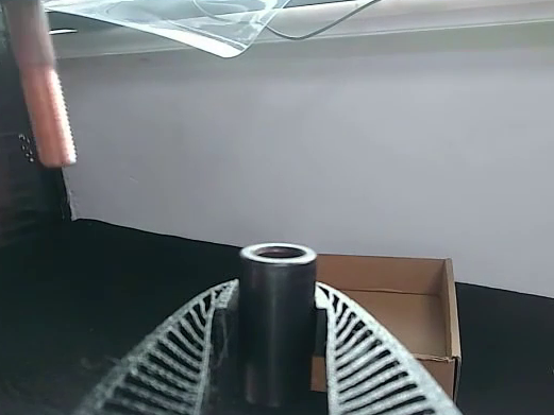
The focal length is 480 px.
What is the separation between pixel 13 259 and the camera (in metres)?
0.713

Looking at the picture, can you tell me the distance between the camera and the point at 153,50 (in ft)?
1.993

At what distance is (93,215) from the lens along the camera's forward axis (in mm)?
774

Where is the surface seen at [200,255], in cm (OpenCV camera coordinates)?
(-10.1, 6.3, 63.6)

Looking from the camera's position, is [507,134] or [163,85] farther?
[163,85]

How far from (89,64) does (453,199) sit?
0.510 meters

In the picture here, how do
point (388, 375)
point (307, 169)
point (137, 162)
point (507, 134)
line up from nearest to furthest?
1. point (388, 375)
2. point (507, 134)
3. point (307, 169)
4. point (137, 162)

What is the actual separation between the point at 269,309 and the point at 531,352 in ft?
1.081

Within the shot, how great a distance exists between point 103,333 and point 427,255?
0.337 m

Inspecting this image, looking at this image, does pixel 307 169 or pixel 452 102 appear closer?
pixel 452 102

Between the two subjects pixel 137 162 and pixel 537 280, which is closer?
pixel 537 280

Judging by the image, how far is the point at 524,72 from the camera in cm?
40.6

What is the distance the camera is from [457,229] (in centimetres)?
47.6

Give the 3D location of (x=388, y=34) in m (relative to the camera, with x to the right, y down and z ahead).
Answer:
(0.104, -0.161, 0.453)

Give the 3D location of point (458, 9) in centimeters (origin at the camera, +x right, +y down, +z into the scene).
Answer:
(15.1, -16.5, 40.4)

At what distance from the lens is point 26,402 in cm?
38.8

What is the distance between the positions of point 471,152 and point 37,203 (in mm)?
643

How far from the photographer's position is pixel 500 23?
0.404m

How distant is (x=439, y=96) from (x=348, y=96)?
91mm

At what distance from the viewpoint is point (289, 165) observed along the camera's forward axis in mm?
554

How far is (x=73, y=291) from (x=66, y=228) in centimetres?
26.2

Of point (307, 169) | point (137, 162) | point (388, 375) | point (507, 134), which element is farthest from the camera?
point (137, 162)

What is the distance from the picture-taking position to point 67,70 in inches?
27.57
